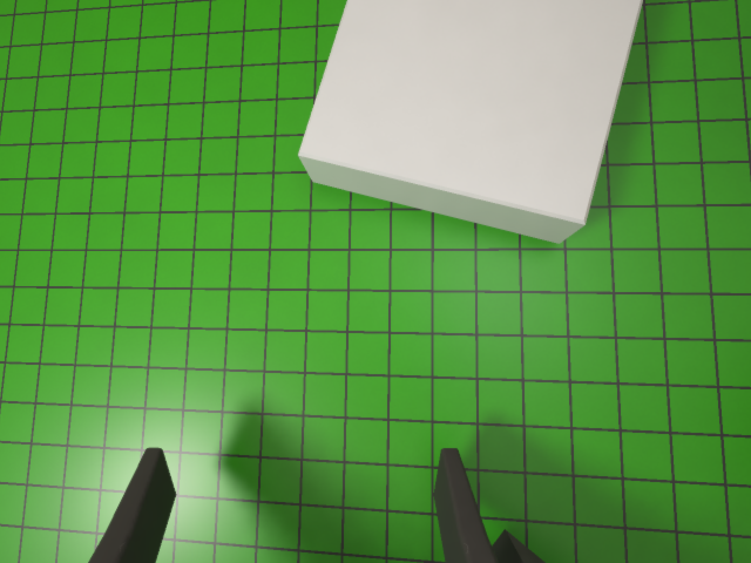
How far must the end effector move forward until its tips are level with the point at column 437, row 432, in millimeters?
~15 mm

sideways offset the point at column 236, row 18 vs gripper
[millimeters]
26 mm left

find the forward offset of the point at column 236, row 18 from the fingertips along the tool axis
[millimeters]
~112 mm

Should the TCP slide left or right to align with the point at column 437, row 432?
Right

